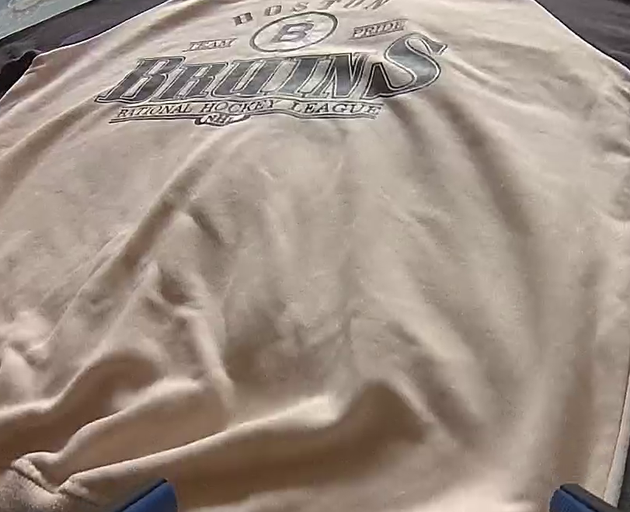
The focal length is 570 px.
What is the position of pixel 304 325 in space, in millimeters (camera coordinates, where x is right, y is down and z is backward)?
(-4, 26, -217)

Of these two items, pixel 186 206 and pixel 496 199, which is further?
pixel 186 206

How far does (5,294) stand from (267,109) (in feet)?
0.570

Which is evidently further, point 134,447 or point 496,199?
point 496,199

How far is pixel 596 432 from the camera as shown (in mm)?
162

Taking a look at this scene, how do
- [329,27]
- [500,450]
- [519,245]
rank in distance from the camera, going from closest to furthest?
[500,450]
[519,245]
[329,27]

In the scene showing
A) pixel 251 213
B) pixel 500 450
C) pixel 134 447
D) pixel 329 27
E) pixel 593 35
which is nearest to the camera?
pixel 500 450

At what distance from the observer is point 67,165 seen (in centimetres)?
33.5

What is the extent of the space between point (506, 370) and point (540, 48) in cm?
22.3

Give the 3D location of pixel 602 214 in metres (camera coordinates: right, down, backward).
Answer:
(0.119, -0.021, -0.222)

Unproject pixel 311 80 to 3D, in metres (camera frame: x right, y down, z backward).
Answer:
(-0.003, -0.107, -0.341)

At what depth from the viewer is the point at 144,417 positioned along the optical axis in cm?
19.8

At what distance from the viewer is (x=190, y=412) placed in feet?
0.654

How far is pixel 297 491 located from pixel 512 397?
78 mm

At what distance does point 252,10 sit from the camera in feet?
1.458

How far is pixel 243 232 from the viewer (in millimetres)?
255

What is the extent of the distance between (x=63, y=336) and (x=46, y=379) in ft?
0.070

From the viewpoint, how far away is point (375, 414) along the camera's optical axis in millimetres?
184

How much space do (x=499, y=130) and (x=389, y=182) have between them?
0.202ft

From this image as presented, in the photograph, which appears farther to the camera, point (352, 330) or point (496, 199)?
point (496, 199)

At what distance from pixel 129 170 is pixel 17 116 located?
15.2 centimetres

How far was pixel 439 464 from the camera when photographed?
17.2cm

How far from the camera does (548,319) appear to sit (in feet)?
0.639
